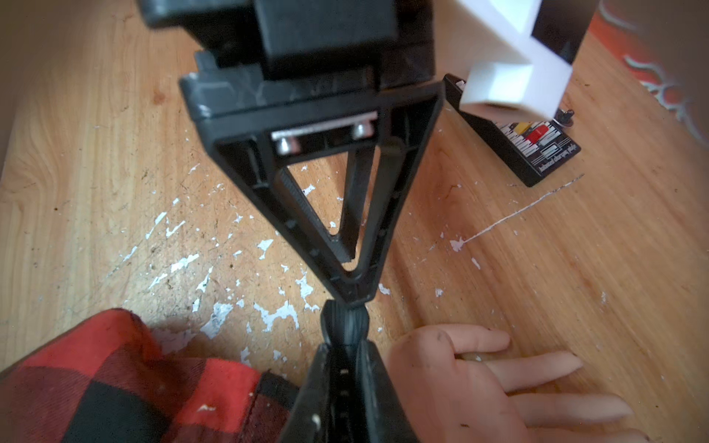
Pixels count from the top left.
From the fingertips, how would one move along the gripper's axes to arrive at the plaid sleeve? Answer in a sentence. To land the fingertips on the plaid sleeve, translate the gripper 11.3 centimetres to the left, 2.7 centimetres down and 0.4 centimetres forward.
